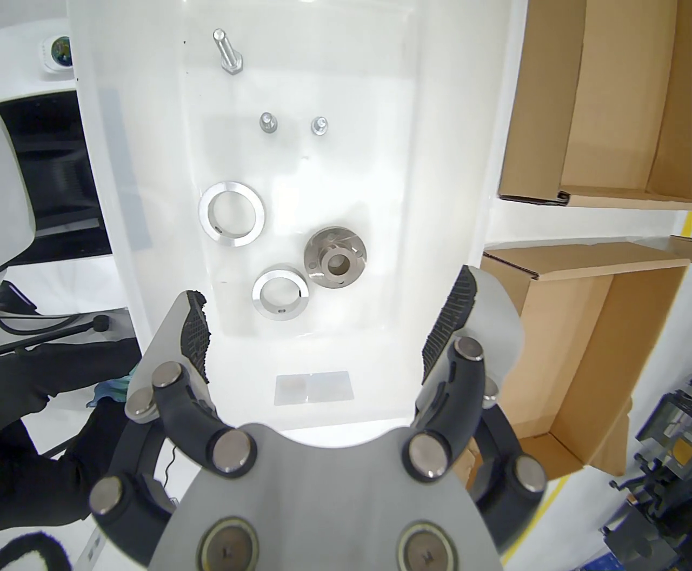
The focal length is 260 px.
Question: Which one is farther, camera-wise: the spot at <47, 306> or the duller flanged hub seen at <314, 259>?
Answer: The spot at <47, 306>.

Question: Depth of the spot at <110, 273> from the viewer in cm?
Answer: Around 55.5 centimeters.

Question: What distance separates the spot at <520, 308> from the camera in cm?
Answer: Around 20.3 centimeters.

Question: How much distance separates the camera from the long hex bolt seen at <226, 52> in cm?
Answer: Around 16.0 centimeters.

